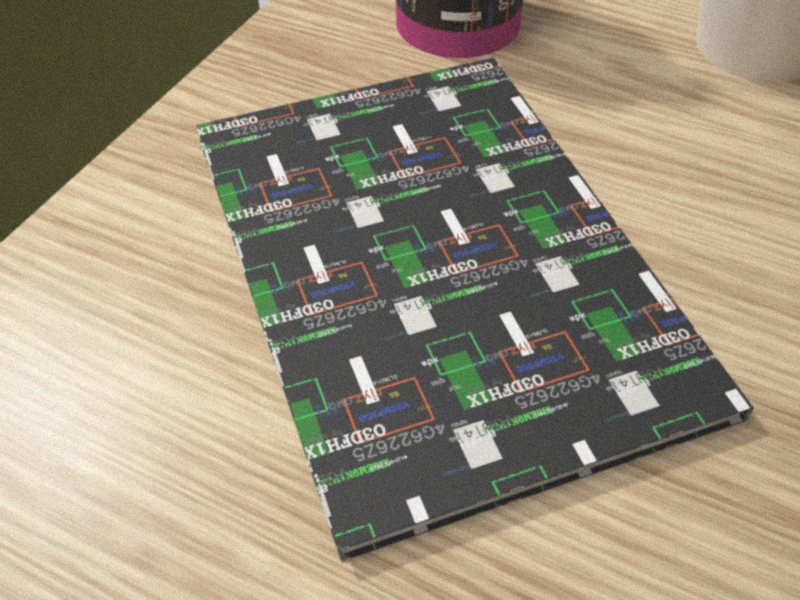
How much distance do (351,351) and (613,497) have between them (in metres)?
0.102

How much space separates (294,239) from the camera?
347 millimetres

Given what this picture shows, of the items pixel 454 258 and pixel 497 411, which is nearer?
pixel 497 411

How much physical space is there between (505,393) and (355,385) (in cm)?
5.2

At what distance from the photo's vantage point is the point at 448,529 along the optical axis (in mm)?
277

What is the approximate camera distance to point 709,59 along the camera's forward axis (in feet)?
1.430

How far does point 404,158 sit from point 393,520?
0.553ft

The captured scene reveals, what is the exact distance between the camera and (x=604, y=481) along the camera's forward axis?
0.288 meters

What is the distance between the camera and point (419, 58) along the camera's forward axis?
441 mm

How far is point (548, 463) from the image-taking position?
0.282m

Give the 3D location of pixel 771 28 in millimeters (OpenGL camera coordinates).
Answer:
(170, 124, -400)

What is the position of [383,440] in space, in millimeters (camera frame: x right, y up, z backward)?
(-5, -46, -288)

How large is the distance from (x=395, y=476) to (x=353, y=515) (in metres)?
0.019

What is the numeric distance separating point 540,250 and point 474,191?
1.63 inches

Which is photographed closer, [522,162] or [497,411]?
[497,411]

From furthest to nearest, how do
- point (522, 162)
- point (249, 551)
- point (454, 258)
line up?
point (522, 162)
point (454, 258)
point (249, 551)

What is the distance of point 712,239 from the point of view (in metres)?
0.358

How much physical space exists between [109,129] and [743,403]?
679mm

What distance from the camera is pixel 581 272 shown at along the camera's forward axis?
0.335 meters

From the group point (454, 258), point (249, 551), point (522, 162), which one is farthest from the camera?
point (522, 162)

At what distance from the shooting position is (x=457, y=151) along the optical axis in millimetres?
381

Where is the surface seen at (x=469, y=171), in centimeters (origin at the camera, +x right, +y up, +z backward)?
(3.0, 5.5, -37.2)
